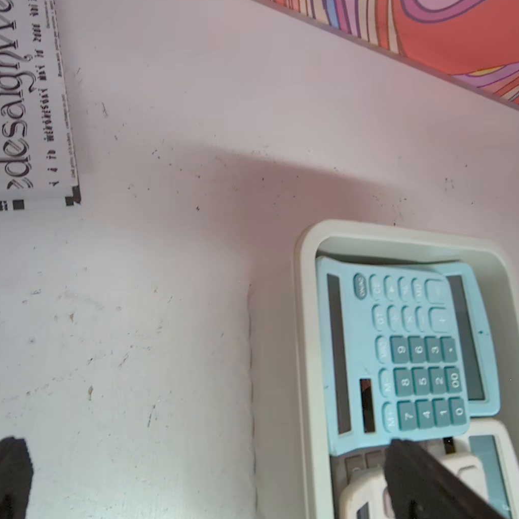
Input: Horizontally speaking, is the blue calculator at column 408, row 349 right of the tool tip? (Y/N)
Output: Y
Input: Along the approach axis only, how far from the fingertips to the blue calculator at column 408, row 349? Use centimeters.
Output: 14 centimeters
